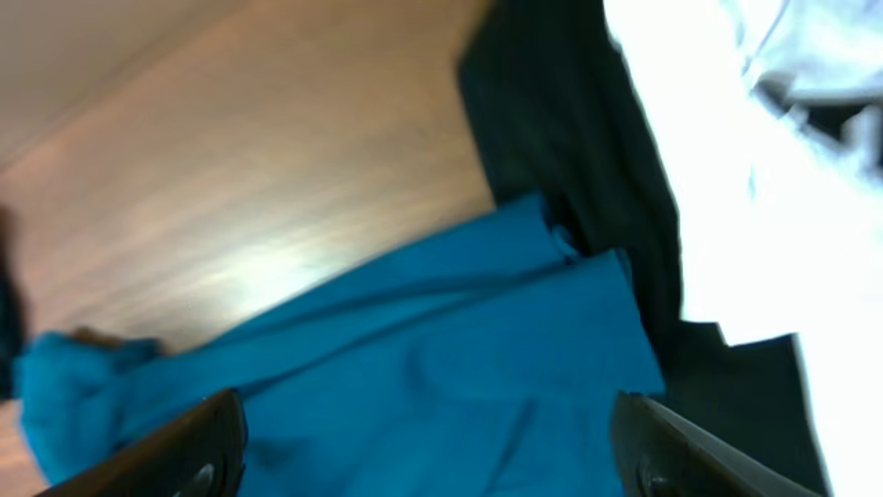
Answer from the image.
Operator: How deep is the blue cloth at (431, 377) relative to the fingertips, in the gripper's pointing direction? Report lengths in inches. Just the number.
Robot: 7.5
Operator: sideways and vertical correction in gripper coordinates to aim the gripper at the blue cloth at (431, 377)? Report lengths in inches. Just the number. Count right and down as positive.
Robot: -0.2, 6.1
